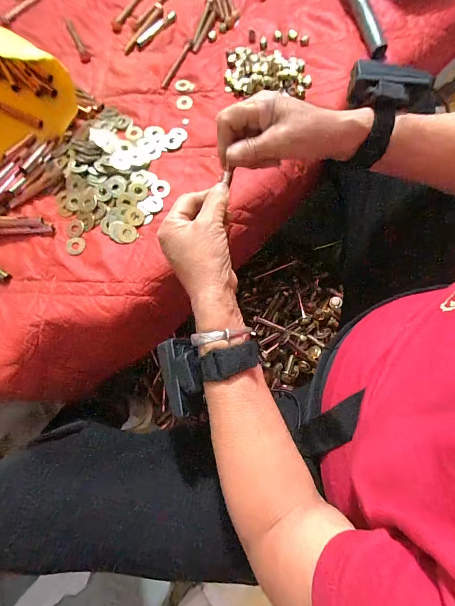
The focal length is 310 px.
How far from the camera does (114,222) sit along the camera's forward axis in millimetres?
396

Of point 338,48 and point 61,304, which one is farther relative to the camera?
point 338,48

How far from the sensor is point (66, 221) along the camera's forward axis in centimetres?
40.3

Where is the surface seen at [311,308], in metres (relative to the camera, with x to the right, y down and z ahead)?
(0.164, 0.010, 0.601)

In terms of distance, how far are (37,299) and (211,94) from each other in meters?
0.378

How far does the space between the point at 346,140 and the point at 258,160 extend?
86 millimetres

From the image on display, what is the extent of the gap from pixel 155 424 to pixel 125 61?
1.790ft

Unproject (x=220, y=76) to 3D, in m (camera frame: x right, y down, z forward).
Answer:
(-0.010, -0.338, 0.461)

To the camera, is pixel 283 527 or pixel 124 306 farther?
pixel 124 306

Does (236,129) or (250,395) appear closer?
(250,395)

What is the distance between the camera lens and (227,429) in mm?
242

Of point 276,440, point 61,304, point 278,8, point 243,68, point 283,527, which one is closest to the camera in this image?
point 283,527

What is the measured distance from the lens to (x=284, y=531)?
8.28 inches

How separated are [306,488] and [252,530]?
1.91 inches

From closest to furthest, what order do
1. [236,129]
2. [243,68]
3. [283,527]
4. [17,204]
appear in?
1. [283,527]
2. [236,129]
3. [17,204]
4. [243,68]

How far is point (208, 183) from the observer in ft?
1.374

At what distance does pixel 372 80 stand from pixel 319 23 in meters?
0.317

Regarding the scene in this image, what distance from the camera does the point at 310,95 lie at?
45.5 centimetres

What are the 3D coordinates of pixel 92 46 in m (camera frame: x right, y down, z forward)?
(-0.213, -0.405, 0.487)

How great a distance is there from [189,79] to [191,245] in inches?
13.54

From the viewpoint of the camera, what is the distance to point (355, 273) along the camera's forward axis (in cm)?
60.6

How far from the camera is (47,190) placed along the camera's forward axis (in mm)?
413

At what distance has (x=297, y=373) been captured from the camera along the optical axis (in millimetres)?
581
